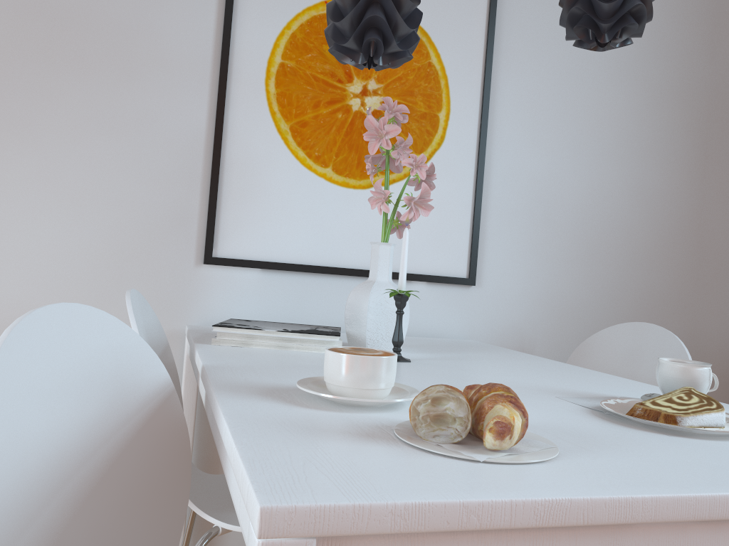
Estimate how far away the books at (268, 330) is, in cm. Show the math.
Opposite edges: (214, 325), (340, 334)
Real size ≈ 27.3 cm
Size in the image = sqrt((340 - 214)^2 + (334 - 325)^2) = 126 px
Focal length ≈ 630 px
Distance from the camera = focal length * real size / size in the image = 630 * 27.3 / 126 = 136.5 cm
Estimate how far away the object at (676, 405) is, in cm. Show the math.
Opposite edges: (630, 408), (725, 420)
Real size ≈ 12.6 cm
Size in the image = sqrt((725 - 630)^2 + (420 - 408)^2) = 96 px
Distance from the camera = focal length * real size / size in the image = 630 * 12.6 / 96 = 82.7 cm
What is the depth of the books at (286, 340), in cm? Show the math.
Opposite edges: (215, 336), (342, 344)
Real size ≈ 27.5 cm
Size in the image = sqrt((342 - 215)^2 + (344 - 336)^2) = 127 px
Distance from the camera = focal length * real size / size in the image = 630 * 27.5 / 127 = 136.4 cm
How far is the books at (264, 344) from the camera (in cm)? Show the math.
Opposite edges: (212, 338), (327, 348)
Real size ≈ 25.1 cm
Size in the image = sqrt((327 - 212)^2 + (348 - 338)^2) = 115 px
Distance from the camera = focal length * real size / size in the image = 630 * 25.1 / 115 = 137.5 cm
